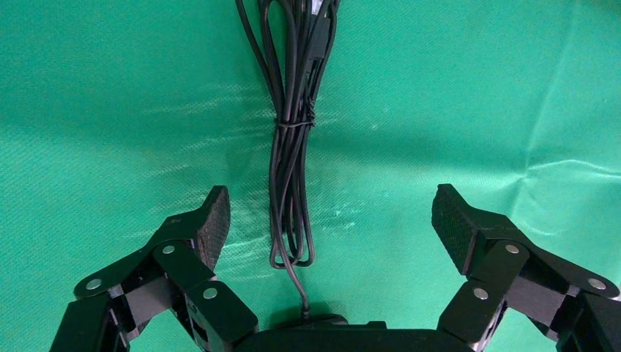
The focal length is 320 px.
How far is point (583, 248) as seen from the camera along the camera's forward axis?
0.761 ft

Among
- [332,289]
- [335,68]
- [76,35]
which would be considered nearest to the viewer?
[76,35]

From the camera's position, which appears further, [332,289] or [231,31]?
[332,289]

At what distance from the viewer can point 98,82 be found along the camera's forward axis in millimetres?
114

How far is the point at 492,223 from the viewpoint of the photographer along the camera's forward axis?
11.5 centimetres

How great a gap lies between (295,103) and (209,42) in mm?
40

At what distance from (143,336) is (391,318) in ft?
0.428

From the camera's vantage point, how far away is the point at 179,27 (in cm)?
11.8

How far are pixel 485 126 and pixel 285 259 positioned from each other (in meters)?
0.128

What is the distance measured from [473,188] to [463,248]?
0.242 feet

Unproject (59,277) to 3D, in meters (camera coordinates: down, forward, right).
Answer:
(0.039, 0.125, -0.100)

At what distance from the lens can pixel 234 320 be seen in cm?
7.2

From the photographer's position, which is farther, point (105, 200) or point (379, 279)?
point (379, 279)

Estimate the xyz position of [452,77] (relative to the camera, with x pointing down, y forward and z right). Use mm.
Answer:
(-51, 158, 69)

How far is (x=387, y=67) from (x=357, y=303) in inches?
4.84

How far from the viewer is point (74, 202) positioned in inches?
4.75

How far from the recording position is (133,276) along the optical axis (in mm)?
91

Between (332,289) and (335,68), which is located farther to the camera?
(332,289)

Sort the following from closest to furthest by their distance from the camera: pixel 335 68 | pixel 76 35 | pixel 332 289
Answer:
pixel 76 35 < pixel 335 68 < pixel 332 289

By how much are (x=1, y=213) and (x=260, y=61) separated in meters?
0.110

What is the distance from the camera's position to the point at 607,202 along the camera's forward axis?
0.225 metres

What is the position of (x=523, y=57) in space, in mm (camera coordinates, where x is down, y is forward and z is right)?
(-65, 169, 113)

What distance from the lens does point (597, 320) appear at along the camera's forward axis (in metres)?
0.075
